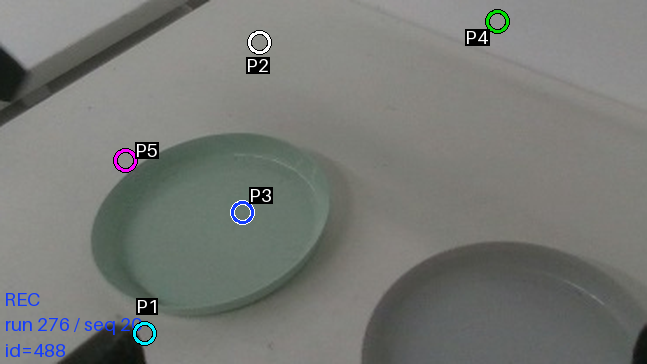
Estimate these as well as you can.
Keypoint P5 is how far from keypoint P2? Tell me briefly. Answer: Between keypoint P2 and keypoint P5, the distance is 189mm.
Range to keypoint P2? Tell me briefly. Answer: In this image, the depth of keypoint P2 is roughly 795mm.
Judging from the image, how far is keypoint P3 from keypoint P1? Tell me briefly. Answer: From keypoint P3 to keypoint P1 it is 123mm.
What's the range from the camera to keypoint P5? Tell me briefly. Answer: The z-distance from the camera to keypoint P5 is 698mm.
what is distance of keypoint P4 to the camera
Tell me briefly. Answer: In camera coordinates, keypoint P4 has a depth of 719mm.
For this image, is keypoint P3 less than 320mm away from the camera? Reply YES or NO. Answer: NO
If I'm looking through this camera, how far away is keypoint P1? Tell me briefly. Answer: The z-distance from the camera to keypoint P1 is 567mm.
